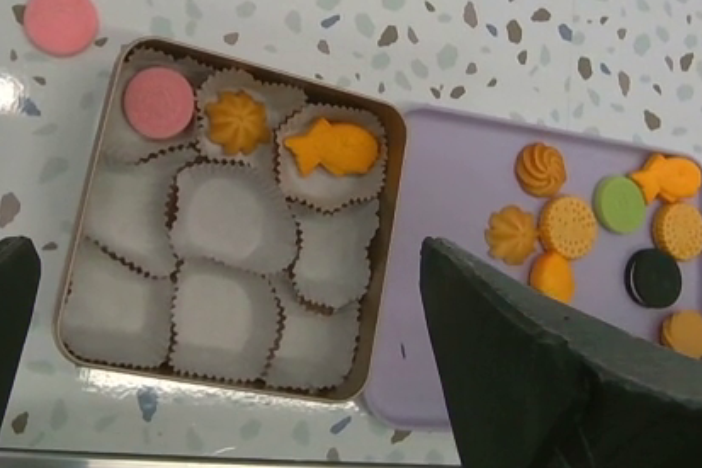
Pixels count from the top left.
[request] In a straight line, how far is the orange swirl from the fingertips?
[a] 28 cm
[b] 44 cm
[reply] a
[request] Need the left-right offset of the pink disc wrt the fingertips.
[a] left: 5 cm
[b] right: 5 cm
[reply] a
[request] How far ahead of the fingertips is the brown tin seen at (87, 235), measured along the gripper's pointing direction?
[a] 26 cm
[b] 8 cm
[c] 49 cm
[d] 14 cm
[reply] d
